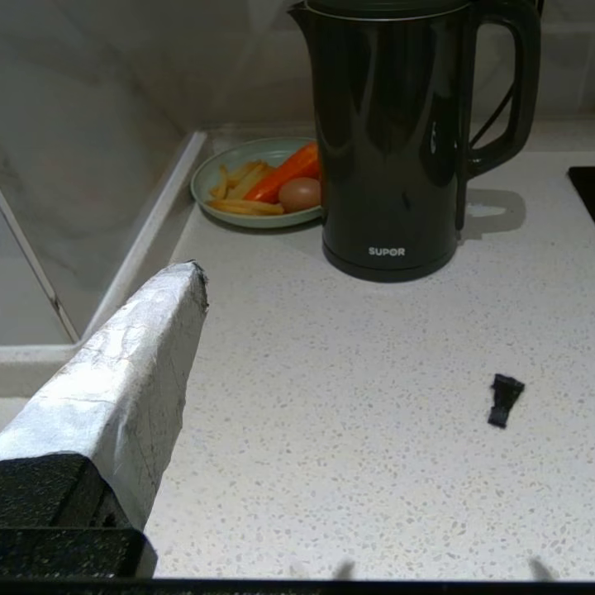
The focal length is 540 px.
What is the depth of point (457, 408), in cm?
41.1
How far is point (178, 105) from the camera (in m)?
0.645
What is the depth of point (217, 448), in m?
0.391
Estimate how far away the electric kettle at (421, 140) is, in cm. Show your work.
Physical size ≈ 18.6 cm
Edges: (316, 140), (525, 140)
Size in pixels = 525 − 316 = 209 px
Distance = focal length × physical size / size in pixels = 540 × 18.6 / 209 = 48.1 cm
